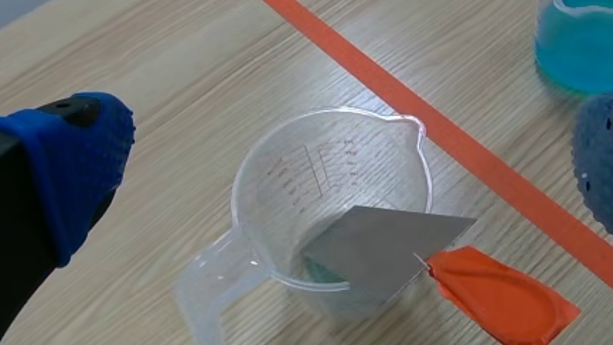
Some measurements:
To be horizontally centred in the wrist-camera photo, does the orange tag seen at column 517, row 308 need to move right or left?

Left.

Is the orange tag less than 4 cm wide from edge to edge? Write 1 for yes and 0 for no.

1

